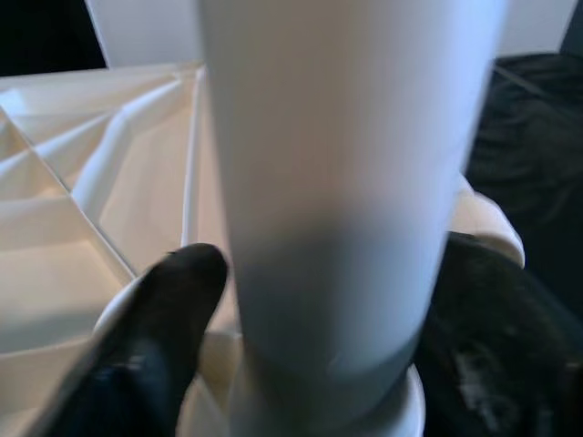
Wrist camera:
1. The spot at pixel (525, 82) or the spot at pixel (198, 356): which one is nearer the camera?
the spot at pixel (198, 356)
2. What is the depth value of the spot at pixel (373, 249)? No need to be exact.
approx. 5 cm
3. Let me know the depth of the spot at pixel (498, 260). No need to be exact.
approx. 7 cm
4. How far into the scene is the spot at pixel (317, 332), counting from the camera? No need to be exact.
approx. 6 cm
